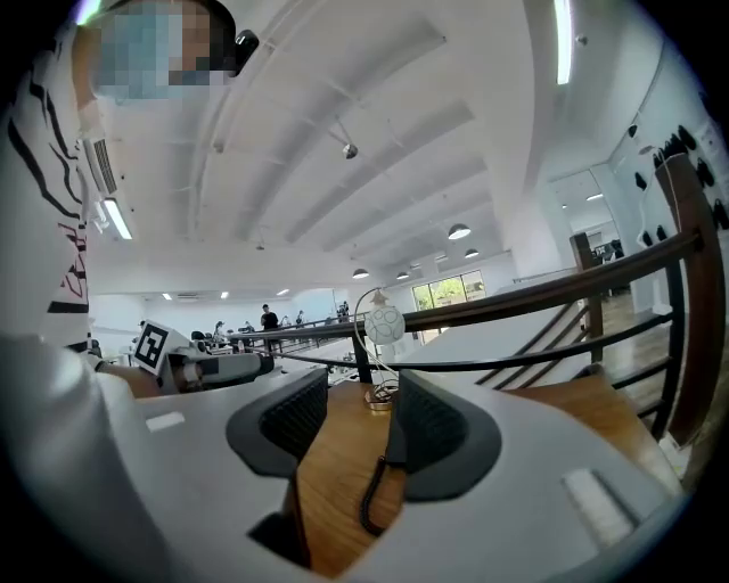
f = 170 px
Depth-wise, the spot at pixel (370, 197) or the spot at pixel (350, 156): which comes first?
spot at pixel (350, 156)
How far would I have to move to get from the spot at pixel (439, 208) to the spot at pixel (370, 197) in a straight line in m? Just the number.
2.13
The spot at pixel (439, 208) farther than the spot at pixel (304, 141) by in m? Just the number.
2.30
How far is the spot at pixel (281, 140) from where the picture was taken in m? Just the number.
2.16
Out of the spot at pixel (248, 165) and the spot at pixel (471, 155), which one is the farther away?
spot at pixel (471, 155)
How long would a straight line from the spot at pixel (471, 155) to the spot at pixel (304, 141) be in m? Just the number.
3.49
